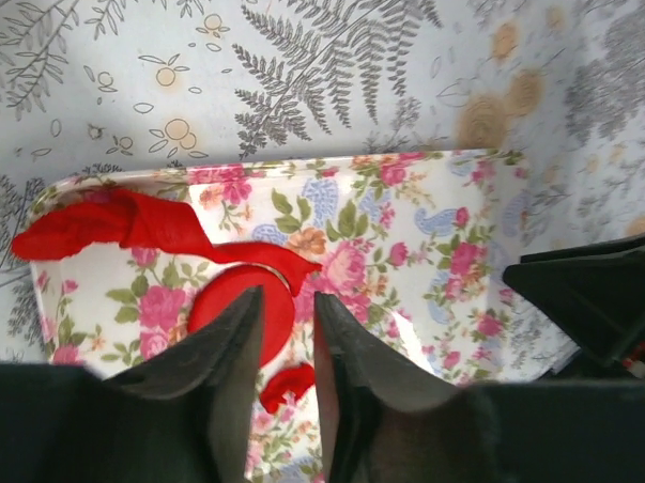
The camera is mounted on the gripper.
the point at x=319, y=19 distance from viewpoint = 23.5 cm
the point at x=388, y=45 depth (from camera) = 25.7 cm
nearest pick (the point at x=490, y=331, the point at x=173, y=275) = the point at x=173, y=275
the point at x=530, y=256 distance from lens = 32.1 cm
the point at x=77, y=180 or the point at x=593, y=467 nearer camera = the point at x=593, y=467
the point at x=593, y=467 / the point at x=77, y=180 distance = 21.4 cm
